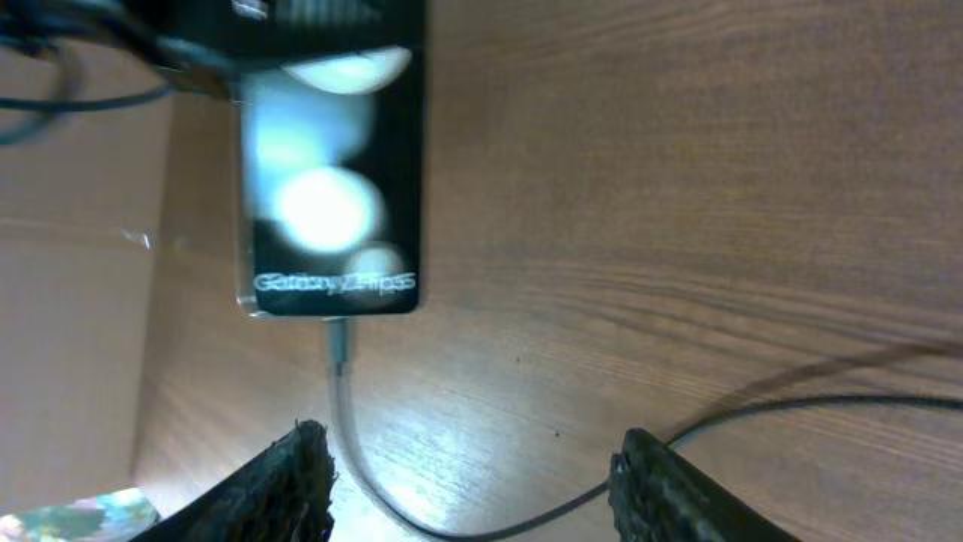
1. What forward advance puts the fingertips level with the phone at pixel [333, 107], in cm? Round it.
approximately 12 centimeters
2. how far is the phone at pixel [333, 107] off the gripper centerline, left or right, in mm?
56 millimeters left
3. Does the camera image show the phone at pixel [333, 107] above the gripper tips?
yes
